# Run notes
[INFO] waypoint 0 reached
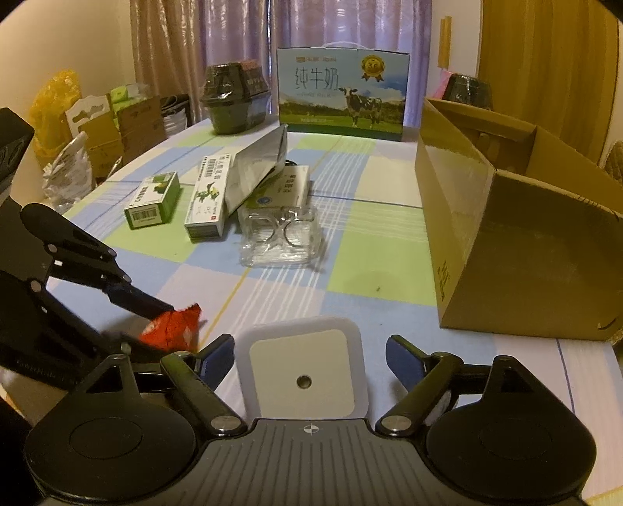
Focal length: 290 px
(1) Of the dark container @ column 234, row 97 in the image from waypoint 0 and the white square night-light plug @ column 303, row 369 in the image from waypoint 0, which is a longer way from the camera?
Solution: the dark container
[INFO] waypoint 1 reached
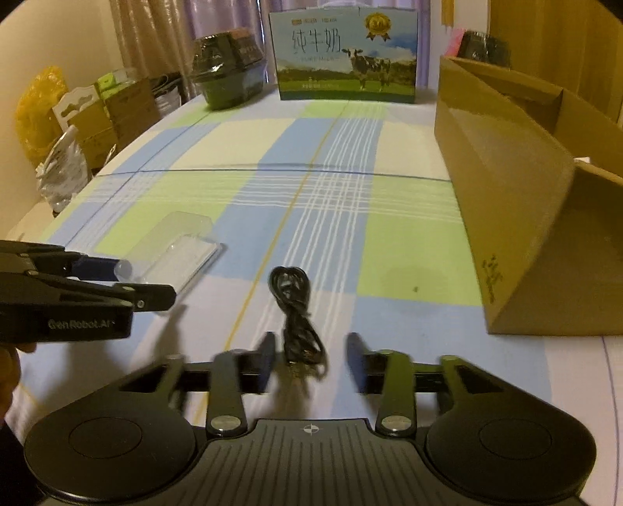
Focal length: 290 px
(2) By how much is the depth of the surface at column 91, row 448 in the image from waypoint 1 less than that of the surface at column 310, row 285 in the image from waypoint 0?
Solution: 211 mm
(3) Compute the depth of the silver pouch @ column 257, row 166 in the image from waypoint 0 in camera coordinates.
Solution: around 283 mm
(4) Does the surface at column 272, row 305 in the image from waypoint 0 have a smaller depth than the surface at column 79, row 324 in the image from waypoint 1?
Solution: no
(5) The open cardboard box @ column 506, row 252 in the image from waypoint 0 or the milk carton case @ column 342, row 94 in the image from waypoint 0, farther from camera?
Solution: the milk carton case
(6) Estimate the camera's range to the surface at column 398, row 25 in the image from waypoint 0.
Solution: around 993 mm
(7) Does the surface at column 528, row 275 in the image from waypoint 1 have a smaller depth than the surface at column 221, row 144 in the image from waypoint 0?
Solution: yes
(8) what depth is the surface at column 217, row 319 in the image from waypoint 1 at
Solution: around 197 mm
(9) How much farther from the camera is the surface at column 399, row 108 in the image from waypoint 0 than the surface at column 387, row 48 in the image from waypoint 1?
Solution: 111 mm
